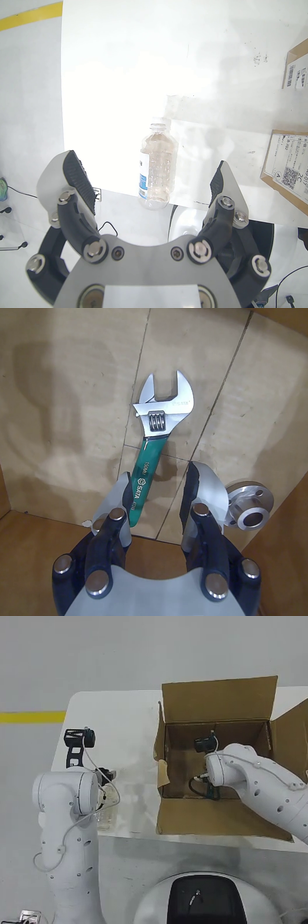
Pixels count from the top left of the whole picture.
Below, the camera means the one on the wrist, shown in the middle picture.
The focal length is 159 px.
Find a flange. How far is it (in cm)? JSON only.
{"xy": [248, 506], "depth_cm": 14.0}
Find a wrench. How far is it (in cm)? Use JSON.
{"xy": [160, 406], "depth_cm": 11.0}
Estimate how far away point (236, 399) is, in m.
0.111
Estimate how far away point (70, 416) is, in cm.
11.9
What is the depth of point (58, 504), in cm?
16.5
